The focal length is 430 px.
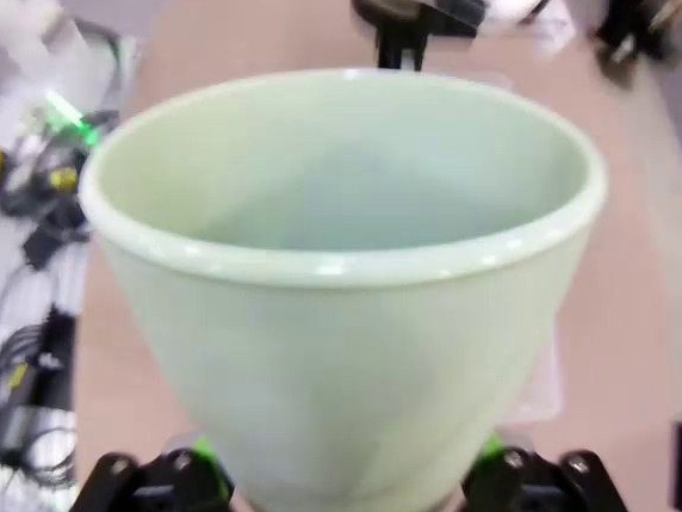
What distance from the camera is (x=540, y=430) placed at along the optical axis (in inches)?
12.89

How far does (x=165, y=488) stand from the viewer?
0.083m

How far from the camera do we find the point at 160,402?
0.350 m

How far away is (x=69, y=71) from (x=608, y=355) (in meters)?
0.783

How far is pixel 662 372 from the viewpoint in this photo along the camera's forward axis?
33.2 cm

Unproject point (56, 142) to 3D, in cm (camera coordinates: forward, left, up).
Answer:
(57.7, 45.6, 18.4)

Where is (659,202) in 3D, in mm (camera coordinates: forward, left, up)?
(1288, -1174, 205)

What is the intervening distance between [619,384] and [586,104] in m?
0.312

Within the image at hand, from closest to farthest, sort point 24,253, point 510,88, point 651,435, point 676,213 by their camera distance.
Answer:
1. point 651,435
2. point 510,88
3. point 24,253
4. point 676,213

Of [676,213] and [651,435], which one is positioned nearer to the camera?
[651,435]

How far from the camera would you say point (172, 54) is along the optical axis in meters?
0.476

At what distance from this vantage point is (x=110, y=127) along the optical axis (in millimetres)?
595

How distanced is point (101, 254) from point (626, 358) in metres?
0.524

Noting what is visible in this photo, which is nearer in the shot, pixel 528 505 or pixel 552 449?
pixel 528 505

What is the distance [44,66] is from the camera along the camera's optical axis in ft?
1.601

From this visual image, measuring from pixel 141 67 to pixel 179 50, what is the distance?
53 millimetres

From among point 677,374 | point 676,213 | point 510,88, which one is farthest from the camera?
point 676,213

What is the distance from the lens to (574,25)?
472 mm

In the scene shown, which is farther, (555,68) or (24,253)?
(24,253)

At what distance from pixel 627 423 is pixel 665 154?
5.078ft

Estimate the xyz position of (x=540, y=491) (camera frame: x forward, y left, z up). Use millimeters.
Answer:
(80, -45, -53)

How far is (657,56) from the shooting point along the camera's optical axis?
147.2 centimetres

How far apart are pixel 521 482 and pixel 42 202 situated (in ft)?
2.283
